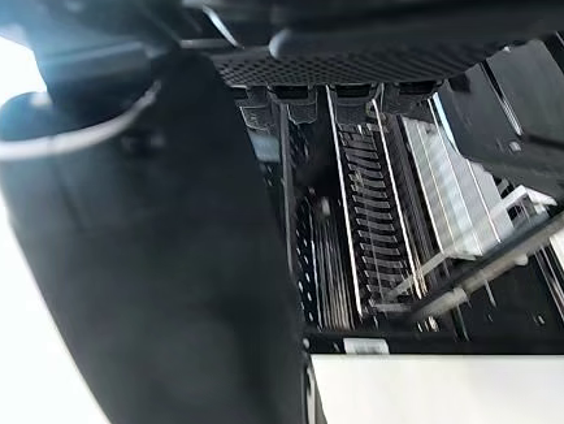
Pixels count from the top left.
Identify whichever of the surface at column 191, row 406 and the surface at column 555, row 271 lies farther from the camera. Answer: surface at column 555, row 271
So how far is the surface at column 12, row 3 from the surface at column 261, row 398, in inches? Leave out the unit. Answer: 2.8
Please report the distance between the lens and the surface at column 165, row 412. Give it in inches. Leave out the unit. Answer: 2.5
What's the depth to the surface at column 252, row 156, in inches? Leave out the unit. Answer: 2.6
Please report the distance between the lens and the surface at column 12, row 3. Give it in inches. Leave out the unit. Answer: 2.1
For the log: distance between the surface at column 555, row 271 and the surface at column 191, row 406, in inches? Leave out the unit. Answer: 32.1
Tell me the distance from the viewpoint to the surface at column 208, row 345. Give it in inches. Leave out the unit. Answer: 2.5
Quick one: depth of the surface at column 261, row 398, in inches? Leave out the unit. Answer: 2.8
